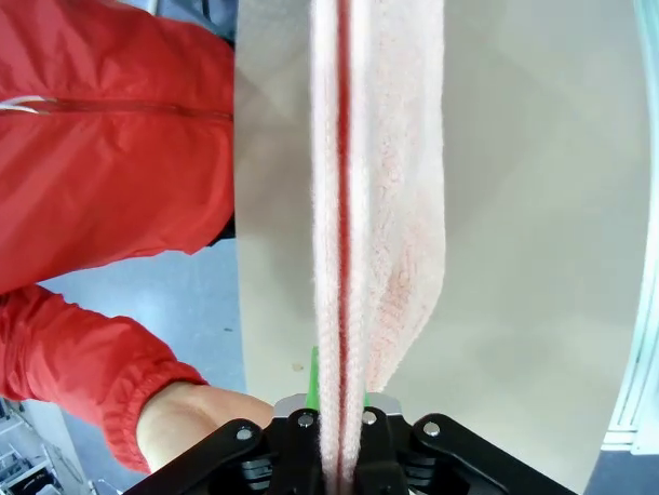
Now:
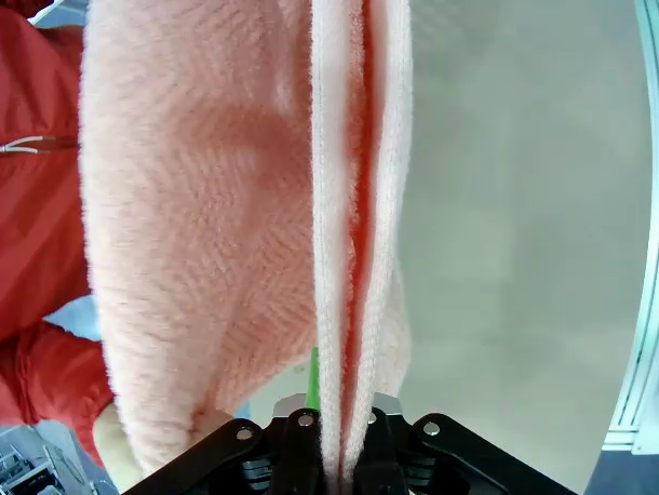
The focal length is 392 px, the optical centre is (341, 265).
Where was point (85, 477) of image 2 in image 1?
[84, 476]
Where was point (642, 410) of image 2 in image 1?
[641, 409]
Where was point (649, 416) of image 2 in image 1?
[649, 416]
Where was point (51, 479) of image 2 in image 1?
[49, 478]
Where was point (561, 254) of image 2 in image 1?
[560, 253]
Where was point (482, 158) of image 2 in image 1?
[481, 157]
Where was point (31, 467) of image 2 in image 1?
[30, 466]
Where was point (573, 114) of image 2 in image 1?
[572, 113]
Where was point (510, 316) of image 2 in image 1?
[509, 315]
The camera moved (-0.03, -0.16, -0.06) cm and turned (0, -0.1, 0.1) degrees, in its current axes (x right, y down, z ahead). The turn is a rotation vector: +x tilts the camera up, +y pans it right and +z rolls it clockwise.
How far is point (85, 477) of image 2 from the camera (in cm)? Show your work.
Match in image 1: (84, 476)
Lens distortion: too large to triangulate
Depth ≈ 270.9 cm
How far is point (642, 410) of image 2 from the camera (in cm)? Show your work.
Match in image 1: (641, 409)
Lens distortion: too large to triangulate
Depth ≈ 55.3 cm
